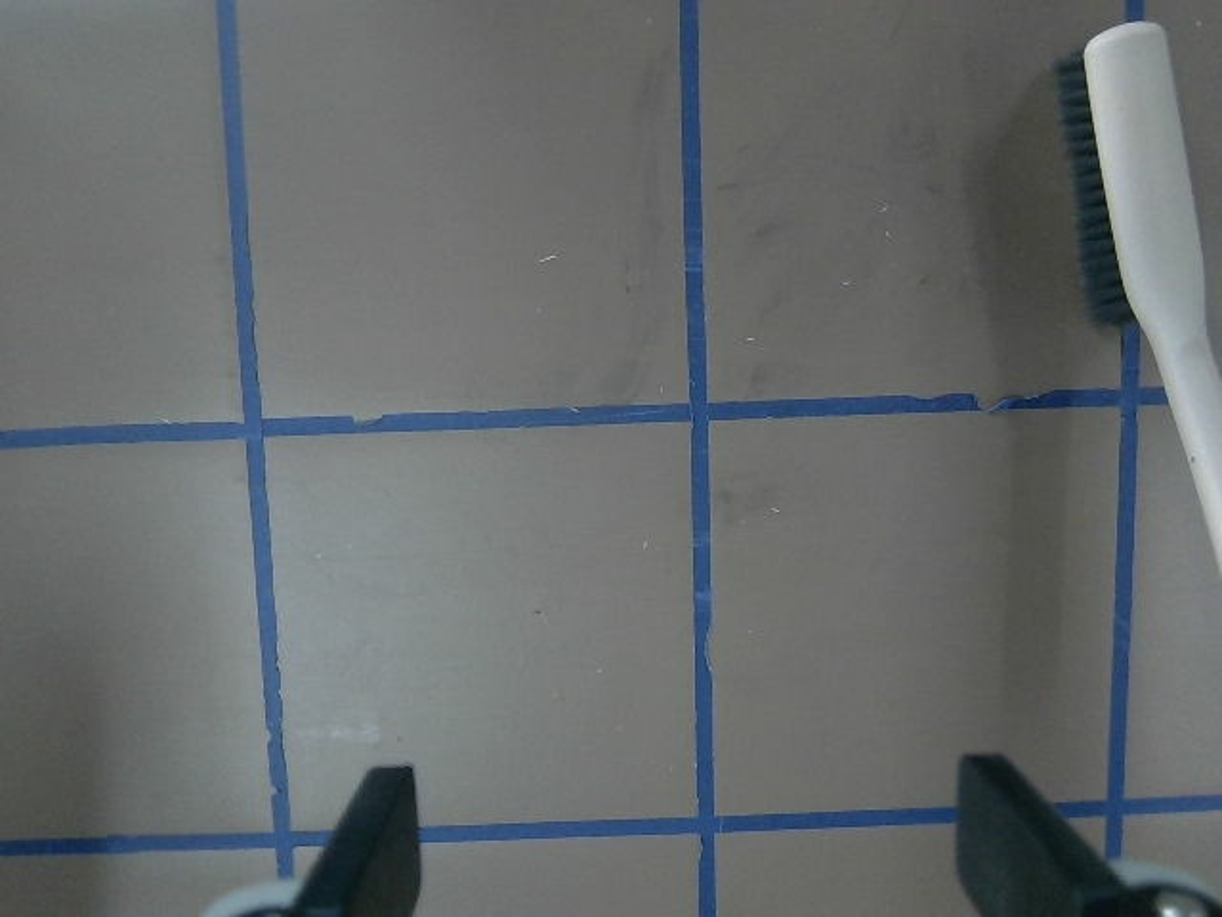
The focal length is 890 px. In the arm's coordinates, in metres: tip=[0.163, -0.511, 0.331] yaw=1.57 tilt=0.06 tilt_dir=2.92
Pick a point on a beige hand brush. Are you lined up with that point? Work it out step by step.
Beige hand brush: at (1146, 213)
Going straight down, the gripper lands at: (634, 541)
Error right in the image ≈ 0.246 m
Error up in the image ≈ 0.160 m
Image right, in the arm's axes = (cos(yaw), sin(yaw)) = (cos(1.57), sin(1.57)) = (0.001, 1.000)
Image up, in the arm's axes = (-sin(yaw), cos(yaw)) = (-1.000, 0.001)
Move = error right × image right + error up × image up = 0.246 × (0.001, 1.000) + 0.160 × (-1.000, 0.001) = (-0.160, 0.246) m
New position = tip + move = (0.163, -0.511) + (-0.160, 0.246) = (0.003, -0.265) m
Length of the move = √((-0.160)² + 0.246²) = 0.293 m
Lined up (within 0.02 m)? 0.293 ≥ 0.02, so no
